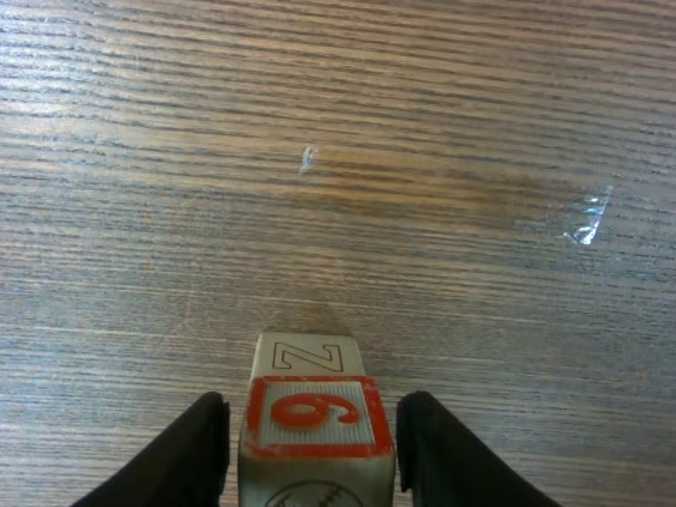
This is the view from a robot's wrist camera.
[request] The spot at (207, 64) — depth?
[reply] Looks like 11.9 cm.
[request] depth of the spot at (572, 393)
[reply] Maybe 15.2 cm.
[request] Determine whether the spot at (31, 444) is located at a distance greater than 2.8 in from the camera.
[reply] yes
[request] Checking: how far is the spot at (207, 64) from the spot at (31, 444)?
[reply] It comes to 13.0 cm.
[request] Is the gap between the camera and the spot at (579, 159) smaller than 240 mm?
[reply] yes
